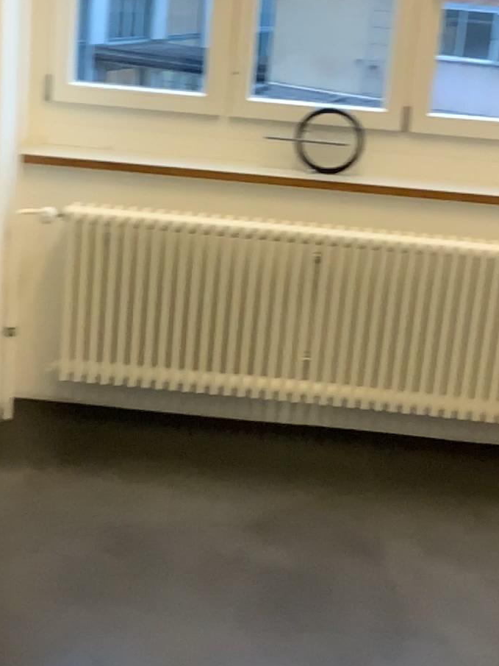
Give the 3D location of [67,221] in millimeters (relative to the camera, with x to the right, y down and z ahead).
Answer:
(-596, -364, 3831)

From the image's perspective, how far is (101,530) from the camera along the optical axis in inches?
130

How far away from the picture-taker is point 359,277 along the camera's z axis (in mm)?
3829

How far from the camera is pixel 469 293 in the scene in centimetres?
383

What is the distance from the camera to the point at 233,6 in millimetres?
3864

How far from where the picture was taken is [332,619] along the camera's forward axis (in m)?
3.00

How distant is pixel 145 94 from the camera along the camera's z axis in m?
4.08

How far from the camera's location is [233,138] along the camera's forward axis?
4043 millimetres

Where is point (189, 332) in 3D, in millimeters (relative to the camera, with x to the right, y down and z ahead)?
(-201, -4, 3922)

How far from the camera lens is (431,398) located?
156 inches

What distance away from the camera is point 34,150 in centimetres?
393

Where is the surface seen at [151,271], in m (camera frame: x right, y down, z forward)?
(-0.33, -0.20, 3.88)
